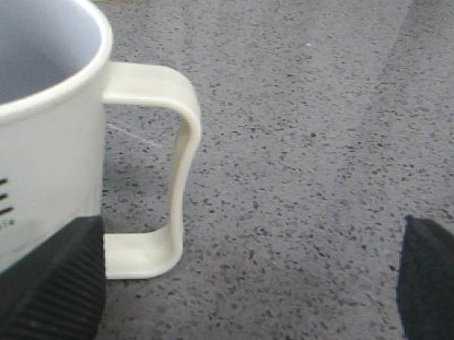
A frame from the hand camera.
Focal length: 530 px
Query: how much further forward from the fingertips to the cup at (12, 78)
Report lengths in cm. Write numbers in words.
Result: Seven centimetres
Query: What lateral correction lines the TCP up with the cup at (12, 78)? Report lengths in cm. Write numbers in words.
Result: Left eight centimetres
Query: Work out whether, in its camera frame, the gripper shifts up or down to point straight at the cup at (12, 78).
Result: Up
